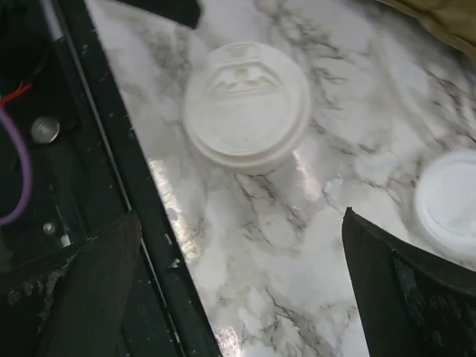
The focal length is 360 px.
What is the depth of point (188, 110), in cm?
23.8
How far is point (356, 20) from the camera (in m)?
0.373
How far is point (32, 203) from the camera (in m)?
0.356
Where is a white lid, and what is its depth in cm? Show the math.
Position in the image: (471, 201)
Opposite edges: (474, 151), (474, 258)
Apparent size = 258 - 151 = 107 px
Real size: about 9.2 cm
Depth = focal length * real size / apparent size = 360 * 9.2 / 107 = 31.0 cm
